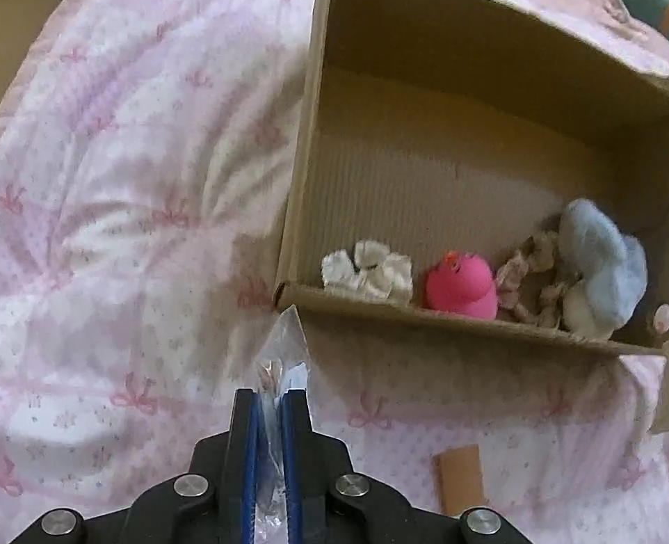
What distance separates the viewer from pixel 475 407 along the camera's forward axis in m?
0.232

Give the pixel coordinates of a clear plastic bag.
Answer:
(284,350)

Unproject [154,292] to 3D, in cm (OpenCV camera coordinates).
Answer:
(-9.4, 1.0, 21.1)

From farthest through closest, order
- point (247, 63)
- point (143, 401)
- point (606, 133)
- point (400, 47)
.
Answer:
1. point (247, 63)
2. point (606, 133)
3. point (400, 47)
4. point (143, 401)

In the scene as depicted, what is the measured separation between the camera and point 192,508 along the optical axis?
0.217 feet

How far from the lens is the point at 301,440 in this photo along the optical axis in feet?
0.297

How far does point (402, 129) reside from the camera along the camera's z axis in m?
0.284

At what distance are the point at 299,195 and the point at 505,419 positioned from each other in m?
0.180

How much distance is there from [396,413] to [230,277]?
0.118 metres

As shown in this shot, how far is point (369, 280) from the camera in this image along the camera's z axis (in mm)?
222

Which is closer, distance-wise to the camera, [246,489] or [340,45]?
[246,489]

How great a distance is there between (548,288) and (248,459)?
0.824ft

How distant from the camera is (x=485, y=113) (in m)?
0.298

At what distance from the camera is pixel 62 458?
0.163 m

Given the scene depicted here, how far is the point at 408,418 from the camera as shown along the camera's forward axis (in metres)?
0.221

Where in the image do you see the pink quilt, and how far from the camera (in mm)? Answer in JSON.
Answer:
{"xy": [107, 204], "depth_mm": 245}

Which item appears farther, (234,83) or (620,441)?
(234,83)

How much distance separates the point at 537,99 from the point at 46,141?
1.171 ft

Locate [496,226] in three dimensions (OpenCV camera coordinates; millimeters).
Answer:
(113, -32, 282)
